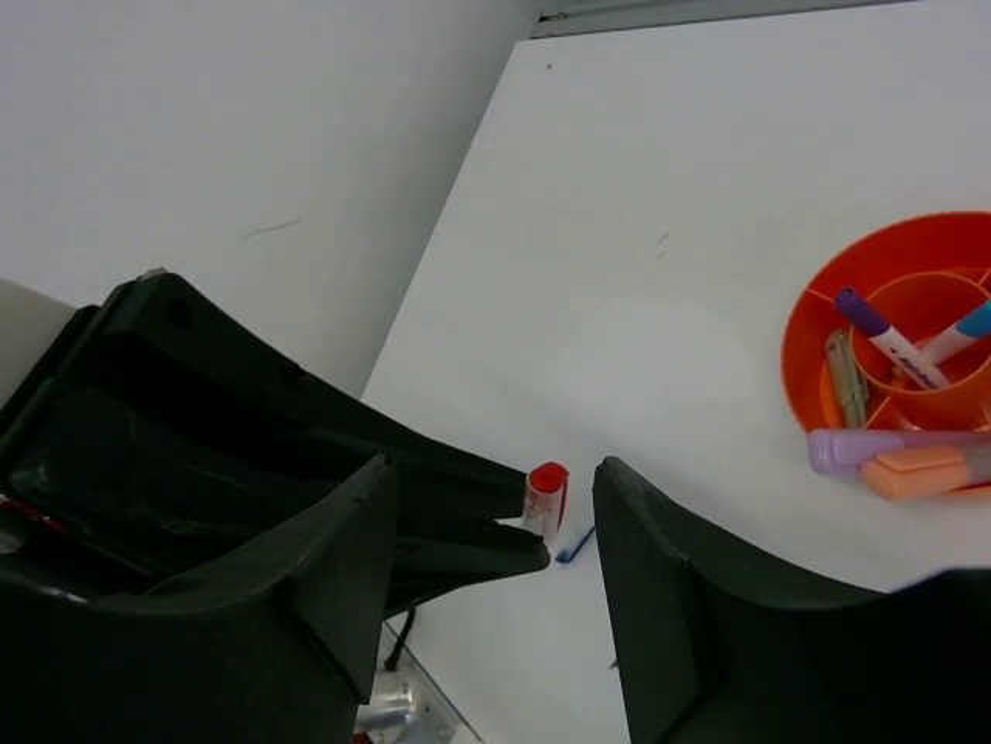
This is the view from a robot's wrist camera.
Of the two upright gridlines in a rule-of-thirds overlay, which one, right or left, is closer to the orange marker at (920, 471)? right
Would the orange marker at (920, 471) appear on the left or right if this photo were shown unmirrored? right
